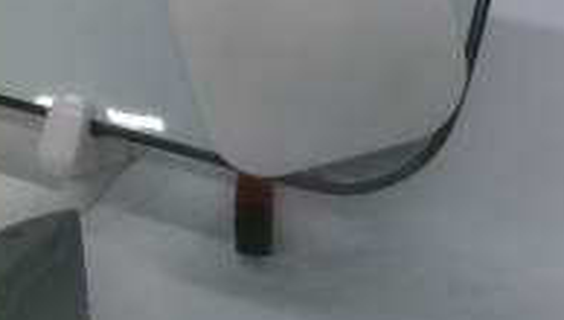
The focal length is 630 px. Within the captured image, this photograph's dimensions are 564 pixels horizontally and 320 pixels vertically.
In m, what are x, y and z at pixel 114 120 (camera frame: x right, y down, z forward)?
(-0.048, -0.011, 0.183)

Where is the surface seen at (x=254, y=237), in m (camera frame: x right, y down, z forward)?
(-0.008, 0.022, 0.180)

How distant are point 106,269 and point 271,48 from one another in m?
0.081

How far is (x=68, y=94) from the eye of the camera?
0.610 ft

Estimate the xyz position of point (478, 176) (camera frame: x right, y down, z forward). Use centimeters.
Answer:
(6.6, 0.6, 21.2)

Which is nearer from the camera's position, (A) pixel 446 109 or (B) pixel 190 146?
(A) pixel 446 109

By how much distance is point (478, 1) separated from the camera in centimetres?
15.5

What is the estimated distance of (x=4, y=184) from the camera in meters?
0.204

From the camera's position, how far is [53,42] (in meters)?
0.187

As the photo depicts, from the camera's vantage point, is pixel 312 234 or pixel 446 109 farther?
pixel 312 234

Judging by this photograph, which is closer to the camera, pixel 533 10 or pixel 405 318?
pixel 405 318

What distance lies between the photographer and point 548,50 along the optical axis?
0.270 metres

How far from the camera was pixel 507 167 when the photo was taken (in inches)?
8.49

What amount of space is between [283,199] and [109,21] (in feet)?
0.242

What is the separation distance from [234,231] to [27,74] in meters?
0.077

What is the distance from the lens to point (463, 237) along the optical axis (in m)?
0.192

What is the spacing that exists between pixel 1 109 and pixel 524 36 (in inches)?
8.47

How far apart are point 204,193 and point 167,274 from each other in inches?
1.30

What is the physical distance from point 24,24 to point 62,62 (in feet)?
0.055

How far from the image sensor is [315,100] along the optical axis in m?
0.147

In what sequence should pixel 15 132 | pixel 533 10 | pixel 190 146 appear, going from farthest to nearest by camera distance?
pixel 533 10 > pixel 15 132 > pixel 190 146

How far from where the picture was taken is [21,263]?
0.078 m

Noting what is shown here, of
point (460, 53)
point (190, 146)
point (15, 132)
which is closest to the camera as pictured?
point (460, 53)
